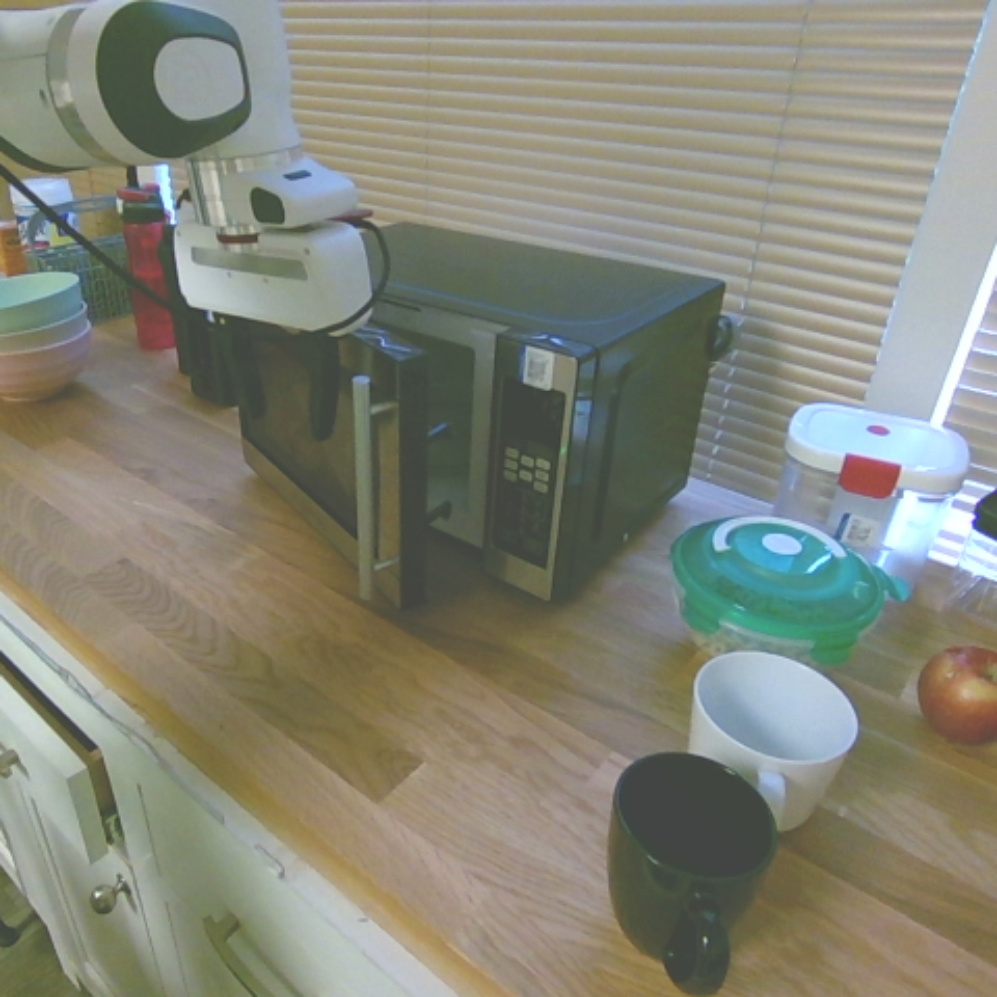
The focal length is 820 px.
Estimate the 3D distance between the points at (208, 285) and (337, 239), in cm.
15.6
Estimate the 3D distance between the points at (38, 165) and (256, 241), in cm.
15.6
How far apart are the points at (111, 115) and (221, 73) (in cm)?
7.4
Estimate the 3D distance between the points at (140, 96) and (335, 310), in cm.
18.1
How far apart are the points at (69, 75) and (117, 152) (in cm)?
4.8
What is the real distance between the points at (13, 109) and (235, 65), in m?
0.145
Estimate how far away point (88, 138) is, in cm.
50.9
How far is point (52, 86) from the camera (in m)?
0.495
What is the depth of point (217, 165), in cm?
57.4
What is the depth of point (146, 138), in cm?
49.4
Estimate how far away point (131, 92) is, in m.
0.475
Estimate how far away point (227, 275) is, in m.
0.658
